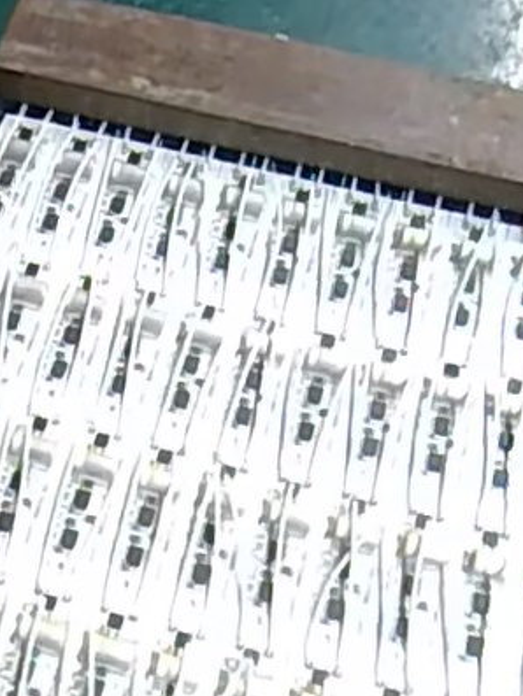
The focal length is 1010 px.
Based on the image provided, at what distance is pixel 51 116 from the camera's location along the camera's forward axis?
32.0 centimetres

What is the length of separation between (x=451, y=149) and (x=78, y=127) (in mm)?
116

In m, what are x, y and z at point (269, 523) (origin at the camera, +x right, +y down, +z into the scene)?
(0.002, 0.047, 0.269)

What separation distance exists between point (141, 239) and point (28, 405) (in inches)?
2.46

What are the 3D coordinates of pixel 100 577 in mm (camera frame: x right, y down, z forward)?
(-42, 61, 260)

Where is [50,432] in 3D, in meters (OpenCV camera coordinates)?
(-0.059, 0.024, 0.275)

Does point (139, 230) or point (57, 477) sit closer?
point (57, 477)

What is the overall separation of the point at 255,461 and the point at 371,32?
15.4 centimetres

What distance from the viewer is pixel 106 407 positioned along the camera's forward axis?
28.1 cm

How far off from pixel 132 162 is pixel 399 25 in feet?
0.34

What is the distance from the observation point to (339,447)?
28.0 centimetres

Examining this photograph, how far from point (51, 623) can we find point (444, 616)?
101 mm

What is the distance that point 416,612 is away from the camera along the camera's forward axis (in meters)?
0.26

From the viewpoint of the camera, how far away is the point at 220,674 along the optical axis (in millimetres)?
251

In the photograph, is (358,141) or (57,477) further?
(358,141)

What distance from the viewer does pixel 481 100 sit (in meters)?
0.31

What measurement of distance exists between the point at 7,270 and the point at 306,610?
131 millimetres

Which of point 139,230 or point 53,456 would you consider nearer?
point 53,456

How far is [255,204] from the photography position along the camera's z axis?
0.31m

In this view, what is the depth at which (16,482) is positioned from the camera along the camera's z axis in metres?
0.27

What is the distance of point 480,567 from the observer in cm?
26.5
